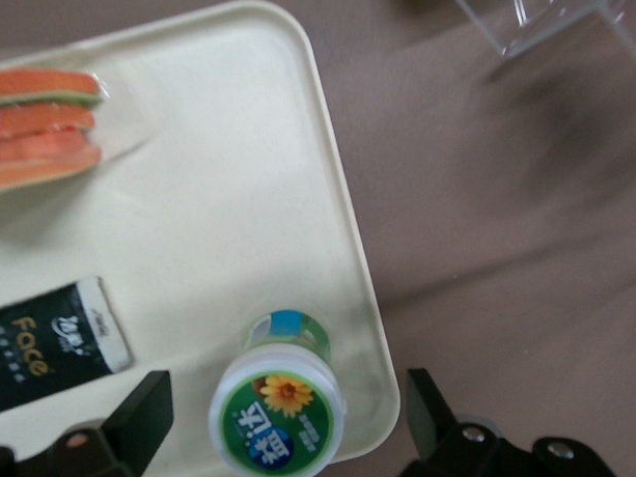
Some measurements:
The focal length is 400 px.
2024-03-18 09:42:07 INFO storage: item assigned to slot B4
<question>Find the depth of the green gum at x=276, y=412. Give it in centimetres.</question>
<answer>15.9</answer>
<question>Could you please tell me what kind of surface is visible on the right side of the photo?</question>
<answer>A brownish-grey, cloth-like surface</answer>
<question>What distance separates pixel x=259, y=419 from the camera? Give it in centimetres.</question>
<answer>15.9</answer>
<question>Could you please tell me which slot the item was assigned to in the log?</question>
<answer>The item was assigned to slot B4.</answer>
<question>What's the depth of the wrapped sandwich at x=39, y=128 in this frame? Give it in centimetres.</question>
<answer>19.0</answer>
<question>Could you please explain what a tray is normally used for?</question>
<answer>A tray is normally used for holding or carrying items such as food.</answer>
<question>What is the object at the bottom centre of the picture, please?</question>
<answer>A round container with a green flower label</answer>
